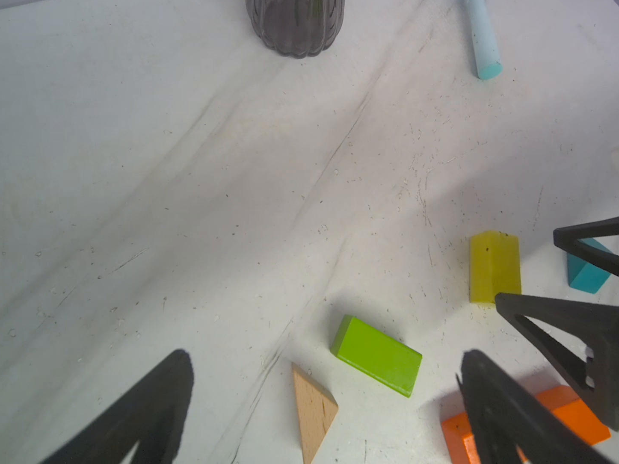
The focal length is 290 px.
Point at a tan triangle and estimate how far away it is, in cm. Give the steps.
Location: (312, 408)
Edges: (297, 414), (338, 408)
Span in the image = √((338 - 297)² + (414 - 408)²) = 41 px
Real span ≈ 2.8 cm
Depth = focal length × real span / span in the image = 290 × 2.8 / 41 = 19.8 cm
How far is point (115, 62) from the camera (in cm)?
28.0
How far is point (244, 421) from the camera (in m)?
0.213
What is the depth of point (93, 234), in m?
0.233
